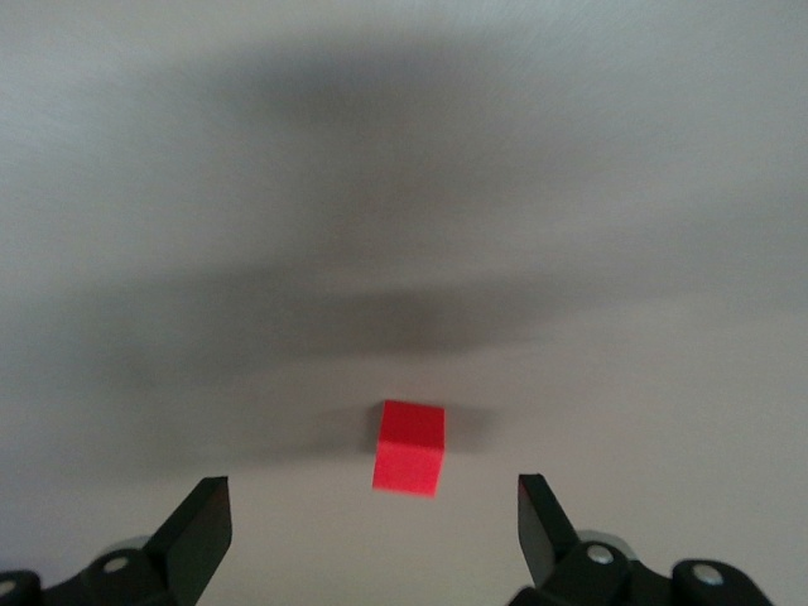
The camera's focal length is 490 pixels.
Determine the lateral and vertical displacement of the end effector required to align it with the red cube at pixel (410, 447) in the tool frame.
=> right by 1.4 cm / down by 2.7 cm
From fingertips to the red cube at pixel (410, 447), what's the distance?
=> 9.7 cm
